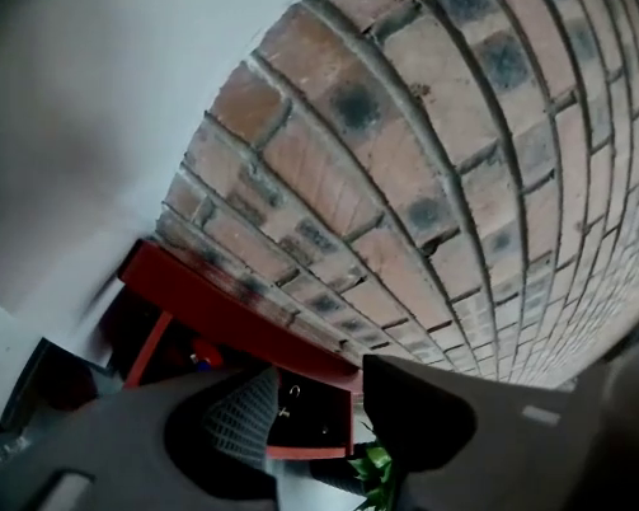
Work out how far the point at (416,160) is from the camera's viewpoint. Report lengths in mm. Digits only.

143

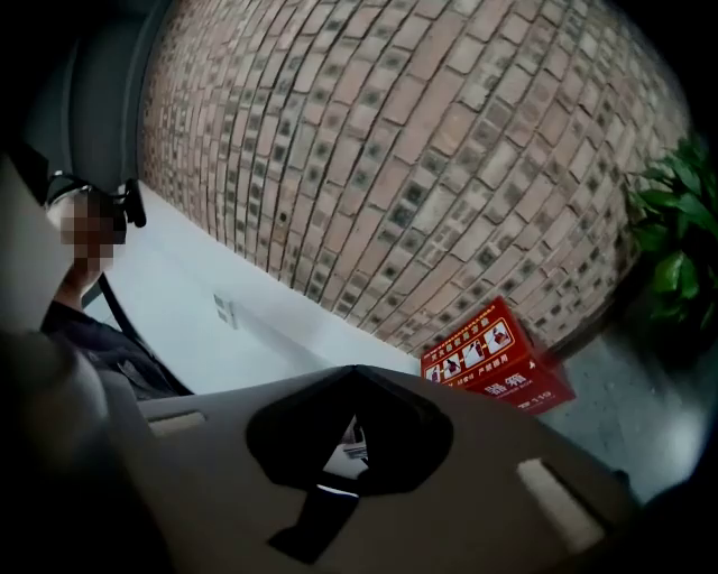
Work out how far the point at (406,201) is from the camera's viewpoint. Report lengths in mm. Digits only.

365

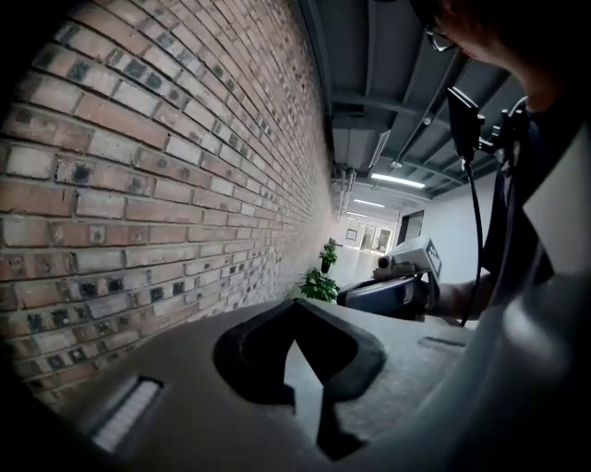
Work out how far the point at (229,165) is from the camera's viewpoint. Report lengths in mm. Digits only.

481

